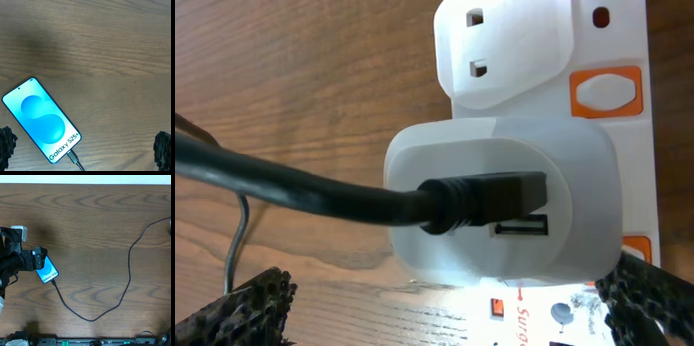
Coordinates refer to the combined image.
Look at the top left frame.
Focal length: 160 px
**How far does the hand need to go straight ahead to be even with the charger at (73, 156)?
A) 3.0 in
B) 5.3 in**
B)

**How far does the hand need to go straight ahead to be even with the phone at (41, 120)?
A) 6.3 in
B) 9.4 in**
A)

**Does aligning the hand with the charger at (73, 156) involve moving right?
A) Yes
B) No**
B)

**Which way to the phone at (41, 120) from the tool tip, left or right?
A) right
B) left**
B)

